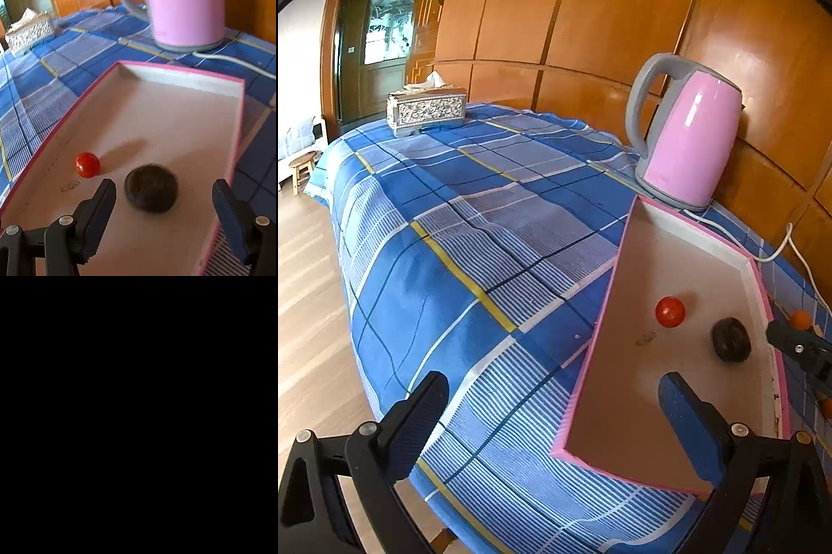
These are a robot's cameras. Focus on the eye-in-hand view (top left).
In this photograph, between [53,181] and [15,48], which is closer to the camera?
[53,181]

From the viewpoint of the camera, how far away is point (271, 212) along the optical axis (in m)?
0.139

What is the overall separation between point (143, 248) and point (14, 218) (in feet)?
0.469

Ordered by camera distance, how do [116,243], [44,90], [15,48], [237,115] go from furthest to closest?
[15,48]
[44,90]
[237,115]
[116,243]

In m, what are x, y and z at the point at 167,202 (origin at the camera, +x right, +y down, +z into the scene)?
(0.022, 0.051, 0.146)

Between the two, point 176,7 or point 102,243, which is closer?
point 102,243

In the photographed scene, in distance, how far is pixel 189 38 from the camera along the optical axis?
29.4cm

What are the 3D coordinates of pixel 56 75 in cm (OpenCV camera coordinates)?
(-17.3, -12.7, 36.6)

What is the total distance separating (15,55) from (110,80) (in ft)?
1.619

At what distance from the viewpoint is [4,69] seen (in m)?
0.500

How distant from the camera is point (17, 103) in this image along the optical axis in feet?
1.067

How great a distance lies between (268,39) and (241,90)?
26.6 centimetres

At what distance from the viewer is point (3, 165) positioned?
0.764 ft

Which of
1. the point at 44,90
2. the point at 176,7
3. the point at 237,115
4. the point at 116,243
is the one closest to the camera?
the point at 116,243

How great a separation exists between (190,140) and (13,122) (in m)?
0.290

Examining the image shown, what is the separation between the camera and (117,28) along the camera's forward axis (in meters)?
0.469

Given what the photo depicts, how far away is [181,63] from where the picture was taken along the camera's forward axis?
0.972 feet

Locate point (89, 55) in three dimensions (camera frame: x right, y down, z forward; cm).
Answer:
(-10.9, -17.7, 38.9)

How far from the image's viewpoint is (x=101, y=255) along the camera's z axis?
0.144 m

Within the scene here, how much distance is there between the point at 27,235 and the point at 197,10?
34.3 centimetres

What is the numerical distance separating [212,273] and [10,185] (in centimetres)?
24.4

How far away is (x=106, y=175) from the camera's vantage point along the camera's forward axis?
19.3 cm

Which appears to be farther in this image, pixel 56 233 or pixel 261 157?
pixel 261 157
